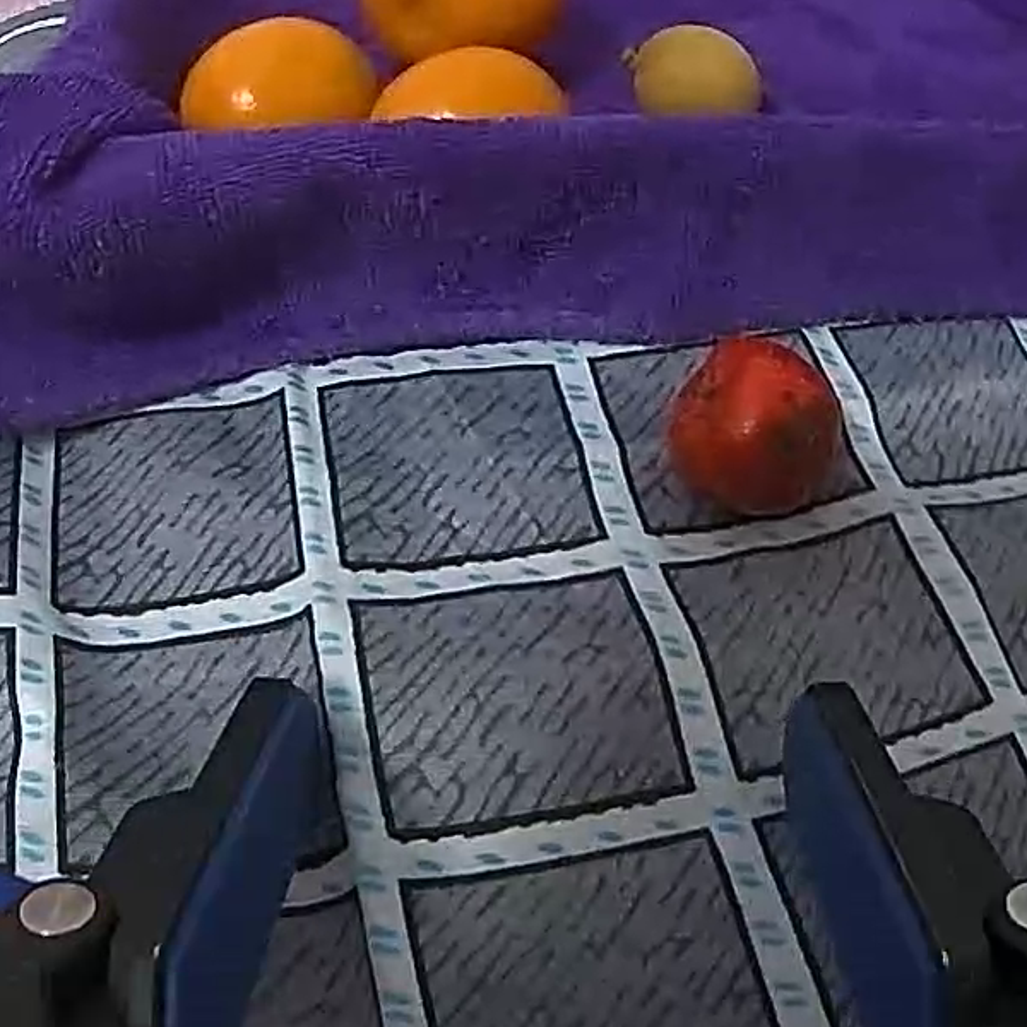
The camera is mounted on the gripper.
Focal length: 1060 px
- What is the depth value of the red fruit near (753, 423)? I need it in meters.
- approx. 0.136 m
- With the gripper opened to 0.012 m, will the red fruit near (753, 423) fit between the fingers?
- no
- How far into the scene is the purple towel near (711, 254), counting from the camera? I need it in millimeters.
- approx. 157 mm
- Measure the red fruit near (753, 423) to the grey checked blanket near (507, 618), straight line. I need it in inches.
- approx. 1.6 in
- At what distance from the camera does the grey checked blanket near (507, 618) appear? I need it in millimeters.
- approx. 132 mm
